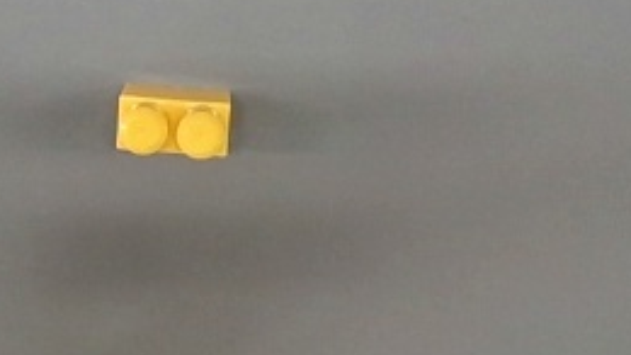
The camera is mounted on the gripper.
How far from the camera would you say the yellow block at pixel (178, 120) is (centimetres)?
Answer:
about 52.5 cm
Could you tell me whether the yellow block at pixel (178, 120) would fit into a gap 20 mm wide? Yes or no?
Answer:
no
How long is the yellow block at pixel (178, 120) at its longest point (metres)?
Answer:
about 0.060 m
